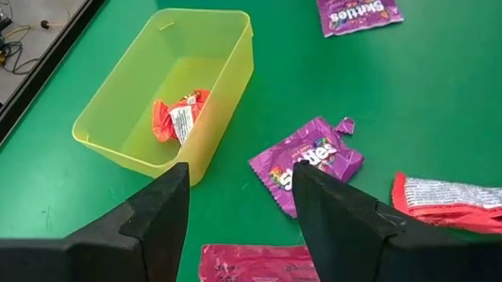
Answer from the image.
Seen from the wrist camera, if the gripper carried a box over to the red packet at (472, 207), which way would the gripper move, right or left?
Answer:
right
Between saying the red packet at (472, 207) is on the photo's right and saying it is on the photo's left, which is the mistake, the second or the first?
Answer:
the second
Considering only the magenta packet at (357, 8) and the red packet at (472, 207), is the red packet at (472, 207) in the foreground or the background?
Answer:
the foreground
